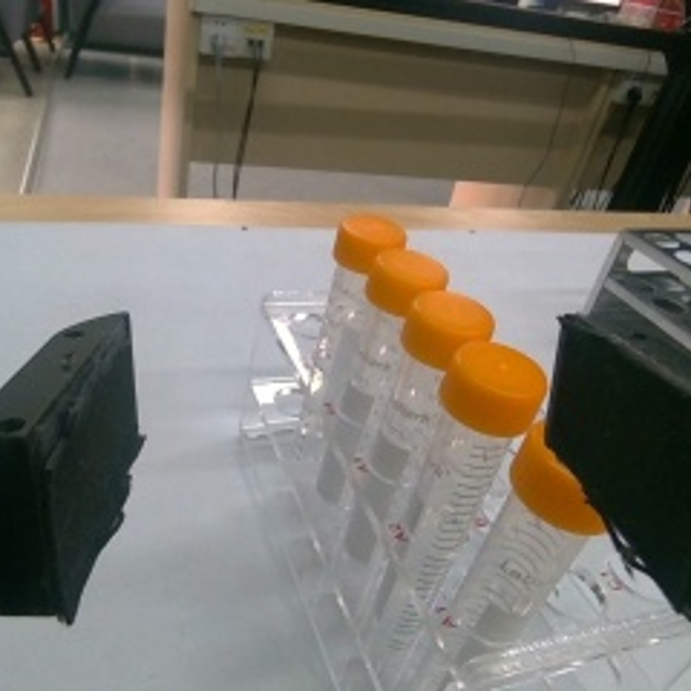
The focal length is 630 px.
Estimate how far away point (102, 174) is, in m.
2.401
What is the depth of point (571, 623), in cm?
14.6
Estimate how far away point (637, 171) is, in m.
1.483
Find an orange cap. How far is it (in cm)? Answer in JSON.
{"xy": [548, 488], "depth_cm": 9.8}
